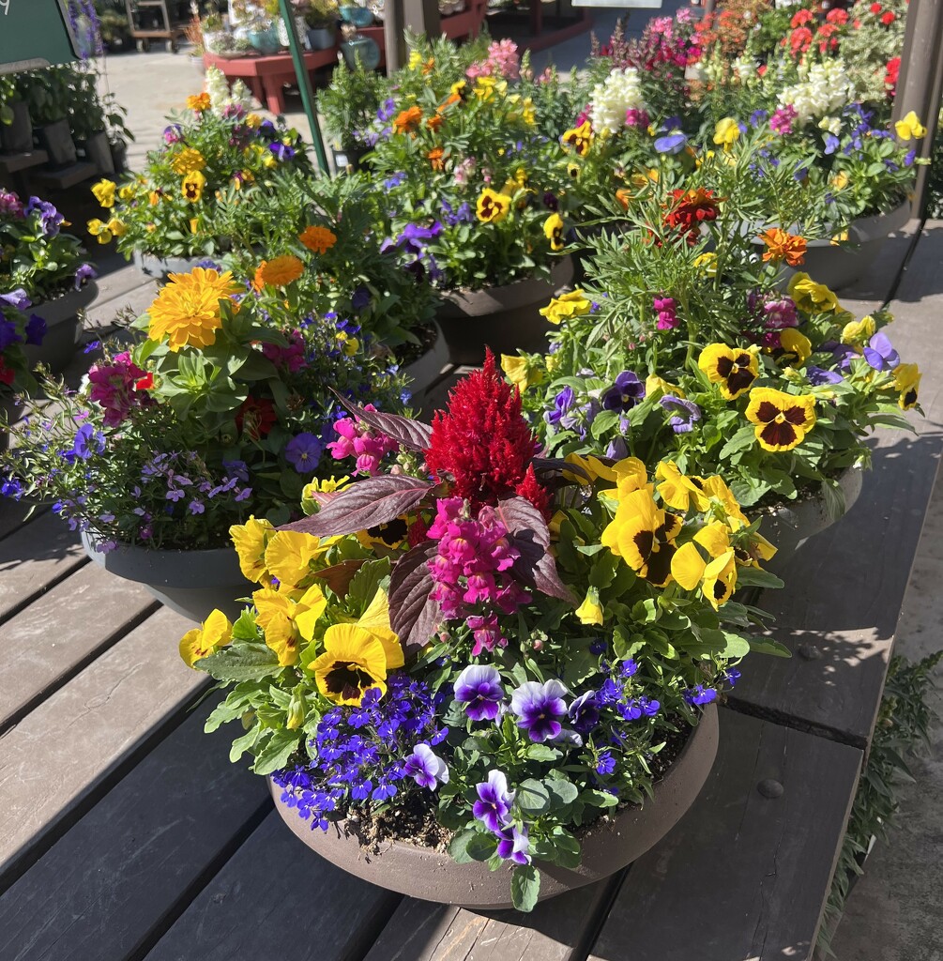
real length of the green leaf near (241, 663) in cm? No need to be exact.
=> 6 cm
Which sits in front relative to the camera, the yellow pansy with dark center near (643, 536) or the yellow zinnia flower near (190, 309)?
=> the yellow pansy with dark center
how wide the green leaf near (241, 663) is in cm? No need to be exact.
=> 3 cm
